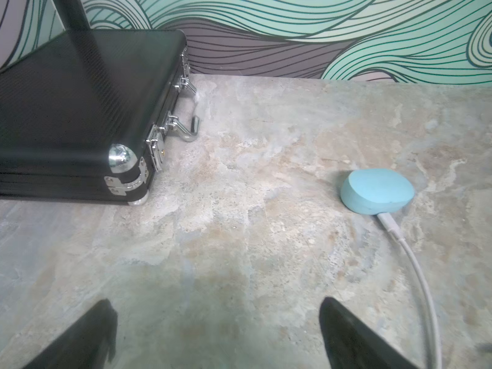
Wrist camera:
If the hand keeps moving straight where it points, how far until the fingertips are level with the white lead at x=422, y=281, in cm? Approximately 5.0 centimetres
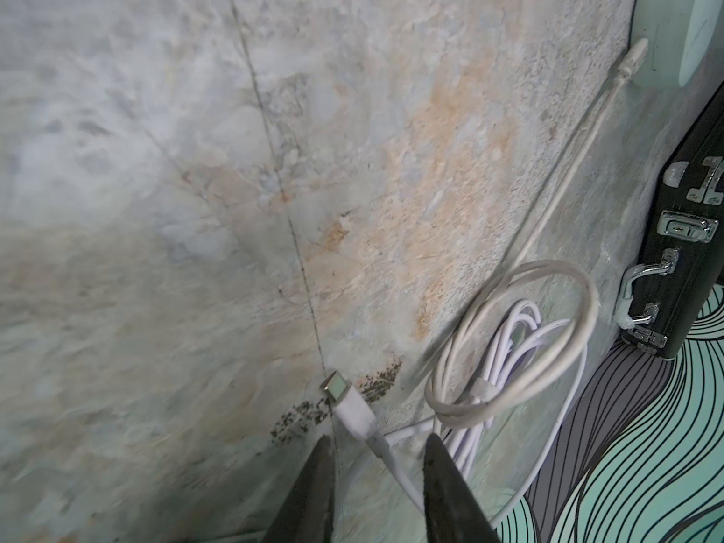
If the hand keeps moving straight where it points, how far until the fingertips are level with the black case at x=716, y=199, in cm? Approximately 20.8 centimetres
